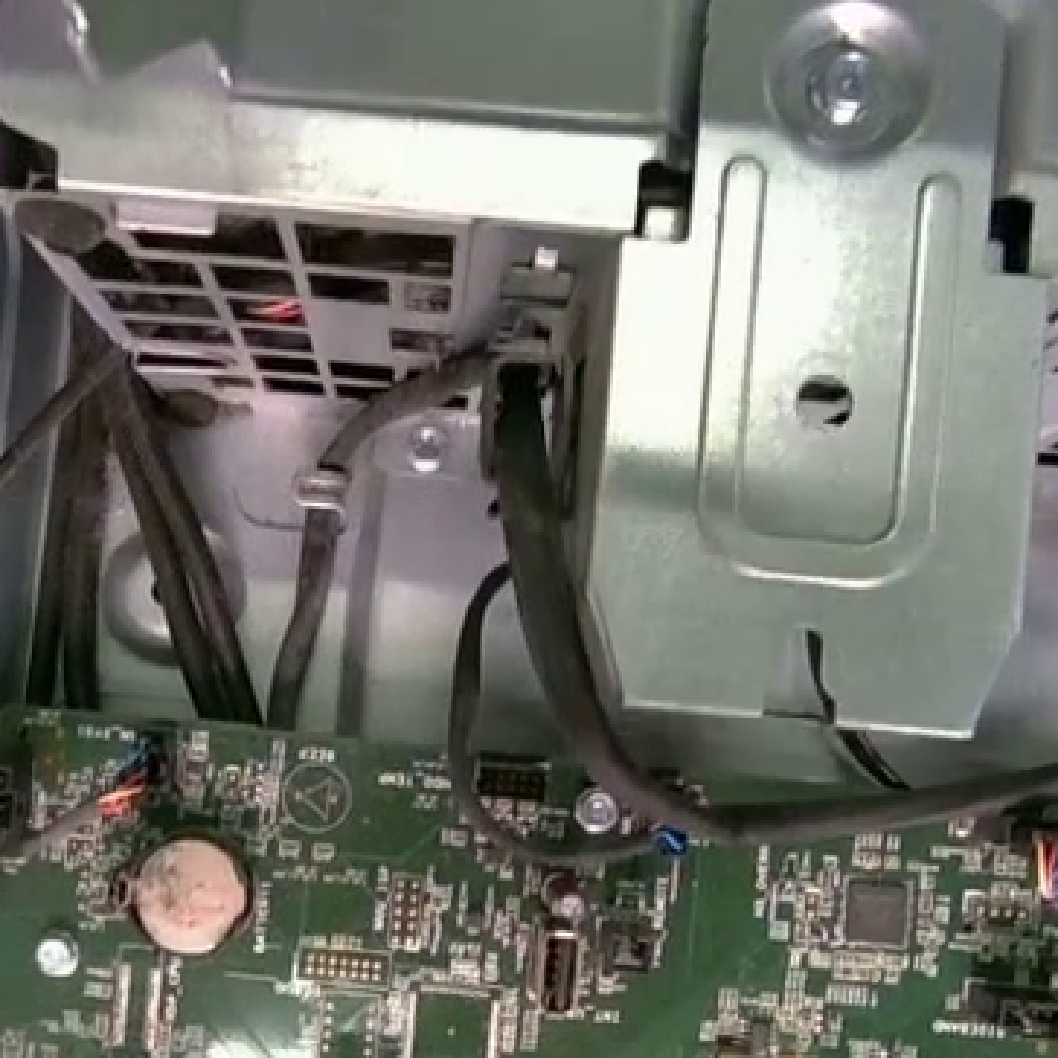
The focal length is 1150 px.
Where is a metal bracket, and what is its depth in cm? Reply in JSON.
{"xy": [821, 422], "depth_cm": 12.7}
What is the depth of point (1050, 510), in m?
0.224
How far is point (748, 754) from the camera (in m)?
0.220
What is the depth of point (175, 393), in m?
0.219
